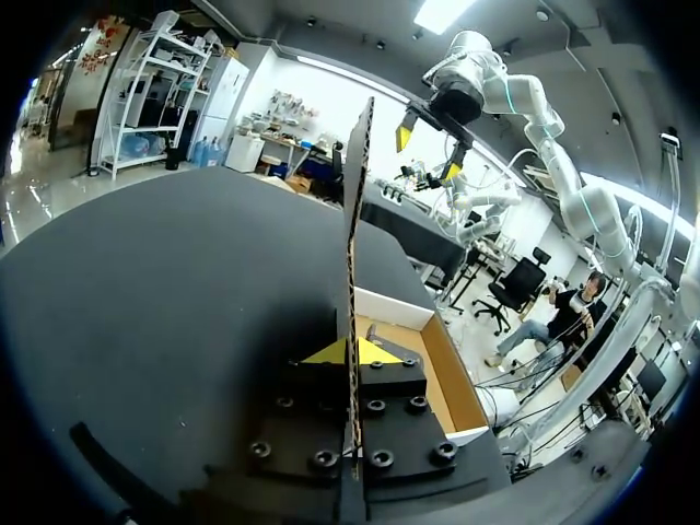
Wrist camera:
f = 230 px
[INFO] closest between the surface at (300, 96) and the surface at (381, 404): the surface at (381, 404)
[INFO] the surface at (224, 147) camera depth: 135.6 inches
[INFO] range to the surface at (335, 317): 11.1 inches
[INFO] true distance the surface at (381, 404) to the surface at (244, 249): 12.2 inches
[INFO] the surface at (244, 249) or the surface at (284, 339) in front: the surface at (284, 339)
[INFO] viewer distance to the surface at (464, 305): 105.5 inches
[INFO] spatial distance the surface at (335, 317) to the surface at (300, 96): 204.5 inches
